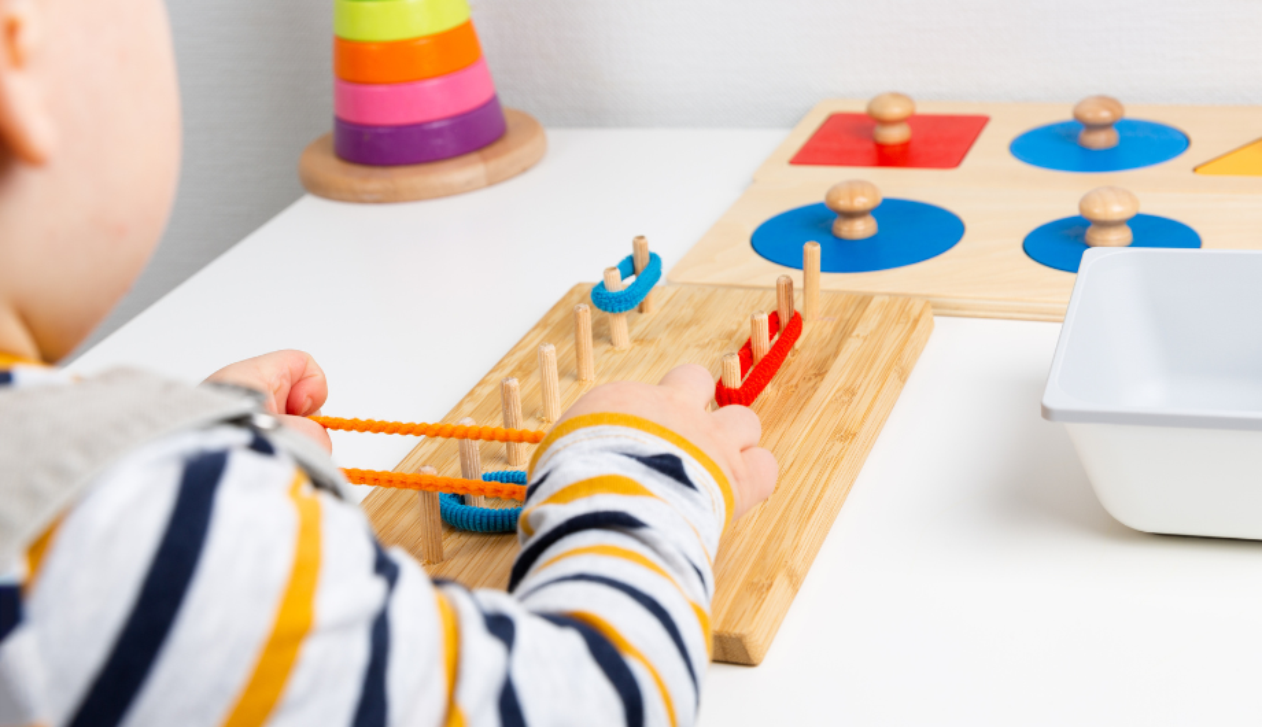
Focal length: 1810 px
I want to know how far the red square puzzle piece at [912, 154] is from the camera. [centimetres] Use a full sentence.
The red square puzzle piece at [912, 154] has a depth from the camera of 91.7 centimeters.
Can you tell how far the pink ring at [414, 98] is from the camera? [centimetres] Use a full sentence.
The scene depth at the pink ring at [414, 98] is 93.6 centimeters.
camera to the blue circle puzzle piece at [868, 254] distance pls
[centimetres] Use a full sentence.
The depth of the blue circle puzzle piece at [868, 254] is 81.5 centimeters.
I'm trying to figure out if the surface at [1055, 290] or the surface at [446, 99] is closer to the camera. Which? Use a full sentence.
From the camera's viewpoint, the closer of the surface at [1055, 290] and the surface at [446, 99] is the surface at [1055, 290].
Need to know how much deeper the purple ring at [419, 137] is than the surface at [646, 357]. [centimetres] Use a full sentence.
The range offset of the purple ring at [419, 137] beyond the surface at [646, 357] is 18.9 centimeters.
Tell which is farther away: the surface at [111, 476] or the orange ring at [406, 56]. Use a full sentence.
Checking the surface at [111, 476] against the orange ring at [406, 56], the farther from the camera turns out to be the orange ring at [406, 56].
